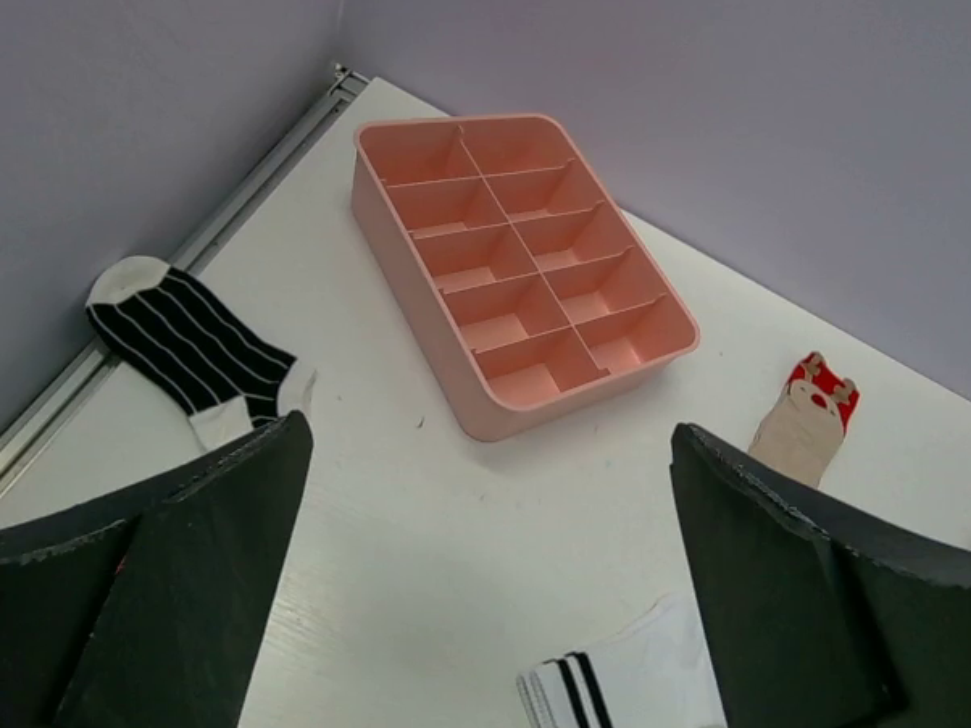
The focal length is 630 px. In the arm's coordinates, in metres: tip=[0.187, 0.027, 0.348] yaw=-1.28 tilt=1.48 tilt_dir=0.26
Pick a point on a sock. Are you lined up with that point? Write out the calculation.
Sock: at (152, 313)
Going straight down, the gripper lands at: (307, 654)
Error right in the image ≈ -0.162 m
Error up in the image ≈ 0.226 m
Image right, in the arm's axes = (cos(yaw), sin(yaw)) = (cos(-1.28), sin(-1.28)) = (0.287, -0.958)
Image up, in the arm's axes = (-sin(yaw), cos(yaw)) = (0.958, 0.287)
Move = error right × image right + error up × image up = -0.162 × (0.287, -0.958) + 0.226 × (0.958, 0.287) = (0.170, 0.220) m
New position = tip + move = (0.187, 0.027) + (0.170, 0.220) = (0.357, 0.247) m
Distance to move = √(0.170² + 0.220²) = 0.278 m
Lined up (within 0.02 m)? 0.278 ≥ 0.02, so no
